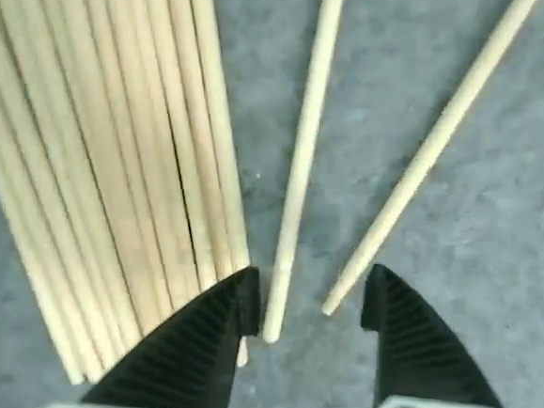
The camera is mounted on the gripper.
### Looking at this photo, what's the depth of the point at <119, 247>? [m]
0.133 meters

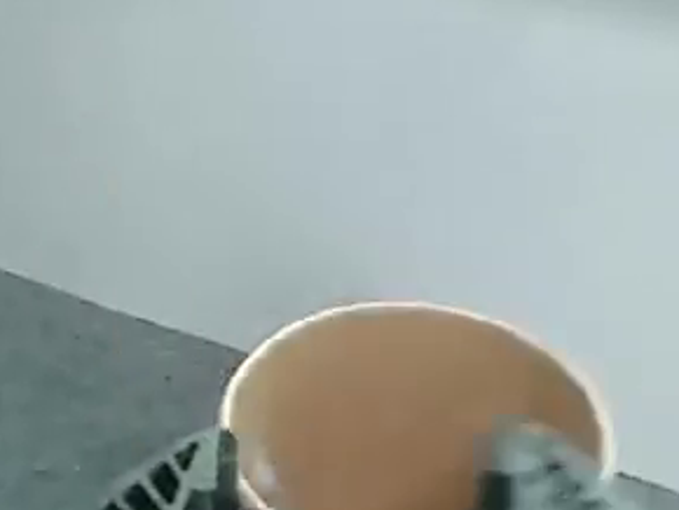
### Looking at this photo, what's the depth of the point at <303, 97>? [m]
0.465 meters

